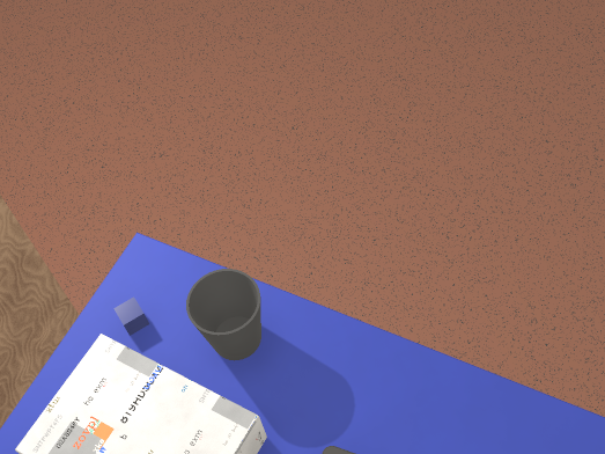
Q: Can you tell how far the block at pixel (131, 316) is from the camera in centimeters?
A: Around 109 cm.
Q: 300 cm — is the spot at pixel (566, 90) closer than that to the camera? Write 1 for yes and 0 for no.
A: 1
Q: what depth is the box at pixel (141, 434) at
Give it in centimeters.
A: Looks like 96 cm.
